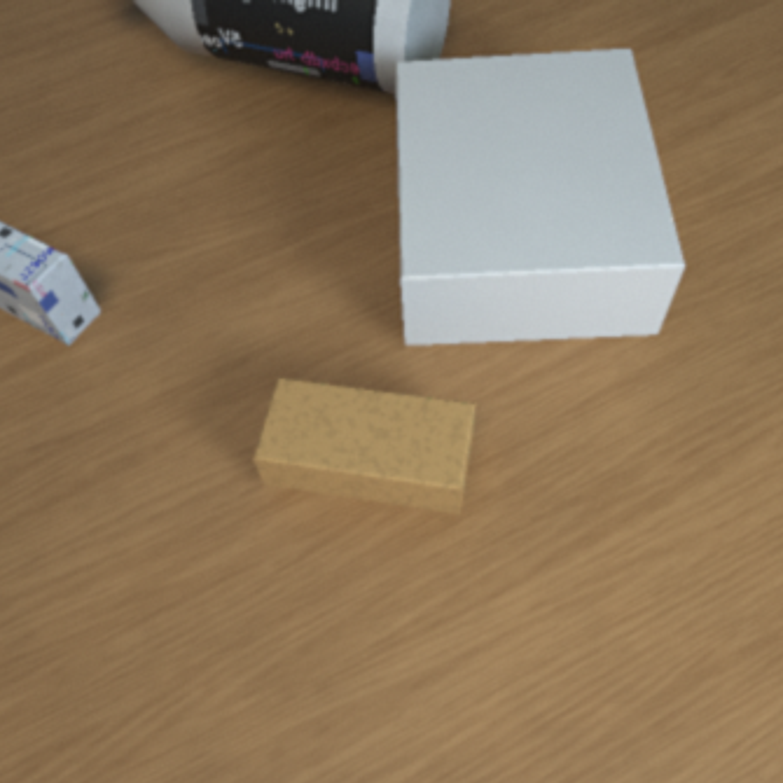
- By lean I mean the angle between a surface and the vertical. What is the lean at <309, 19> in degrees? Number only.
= 22
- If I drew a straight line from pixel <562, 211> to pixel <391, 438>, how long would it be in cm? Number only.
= 11.1
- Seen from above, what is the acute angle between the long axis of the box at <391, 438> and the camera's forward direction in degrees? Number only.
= 74
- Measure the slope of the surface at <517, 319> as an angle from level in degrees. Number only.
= 90
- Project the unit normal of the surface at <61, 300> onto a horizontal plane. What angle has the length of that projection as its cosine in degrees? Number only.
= 0
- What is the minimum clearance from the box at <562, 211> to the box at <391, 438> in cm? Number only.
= 3.6
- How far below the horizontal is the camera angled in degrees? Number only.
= 57
